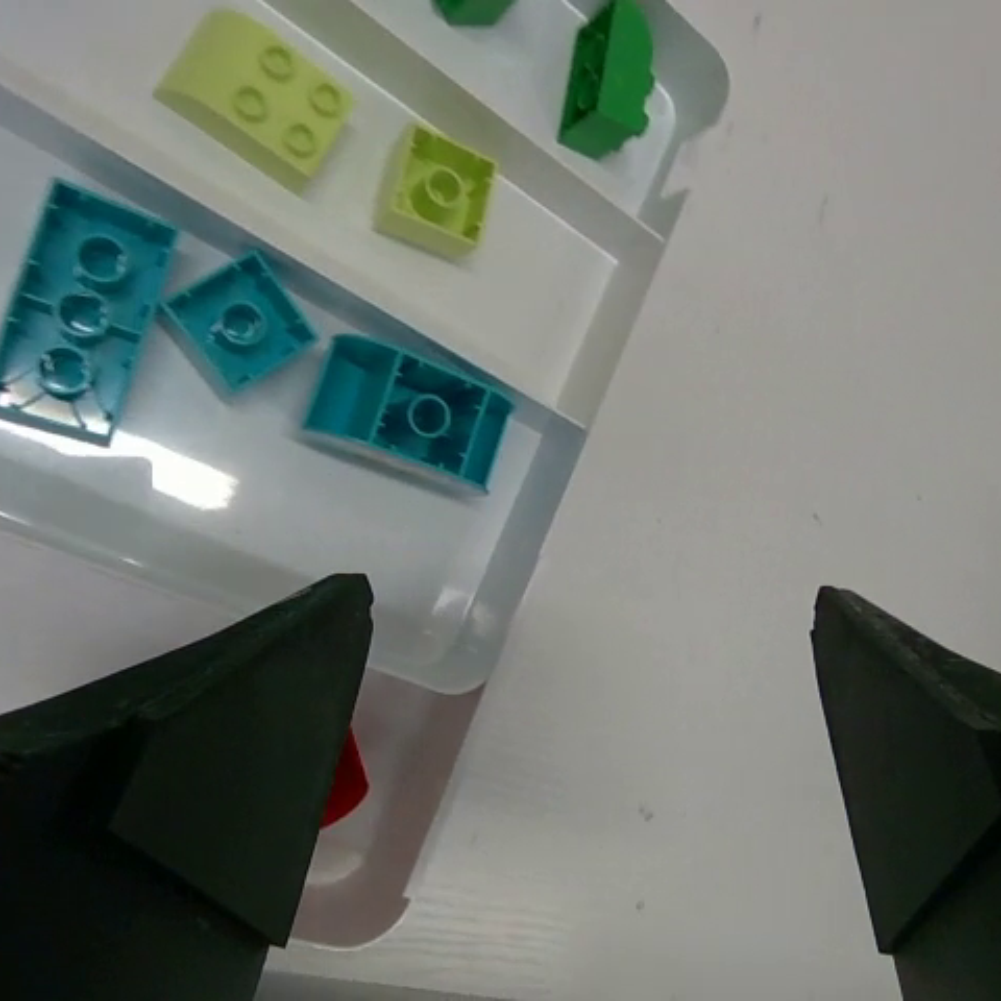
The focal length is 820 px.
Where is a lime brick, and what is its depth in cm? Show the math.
Location: (236, 82)
Edge pixels: (225, 145), (291, 49)
Apparent size = √((291 - 225)² + (145 - 49)²) = 116 px
True size ≈ 3.5 cm
Depth = focal length × true size / apparent size = 820 × 3.5 / 116 = 24.7 cm
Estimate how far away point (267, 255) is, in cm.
24.0
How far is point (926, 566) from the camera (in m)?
0.449
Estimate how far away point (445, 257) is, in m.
0.294
